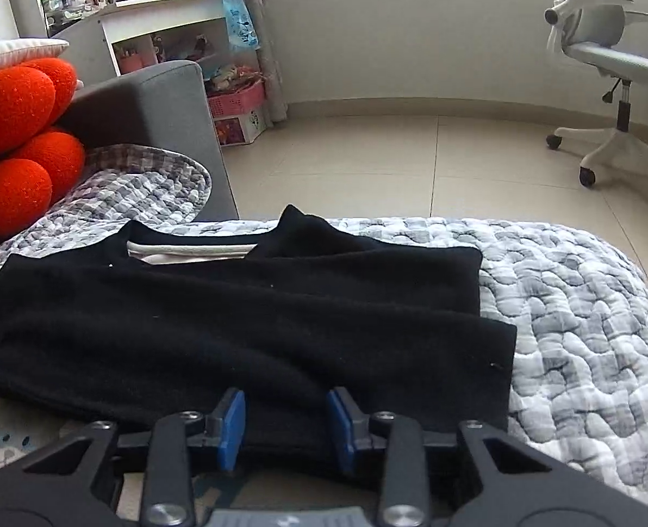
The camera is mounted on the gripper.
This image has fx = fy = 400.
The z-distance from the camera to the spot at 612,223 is 97 cm.
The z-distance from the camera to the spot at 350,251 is 24 cm.
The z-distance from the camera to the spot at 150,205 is 53 cm.
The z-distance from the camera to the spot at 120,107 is 54 cm.
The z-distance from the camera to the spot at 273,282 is 23 cm.
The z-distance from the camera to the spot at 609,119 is 154 cm.
